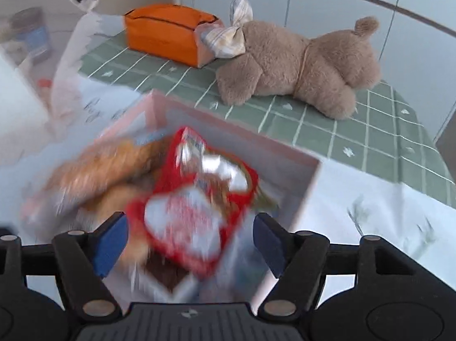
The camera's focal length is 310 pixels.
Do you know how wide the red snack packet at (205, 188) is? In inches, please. Approximately 3in.
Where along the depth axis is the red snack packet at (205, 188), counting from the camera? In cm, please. 26cm or so.
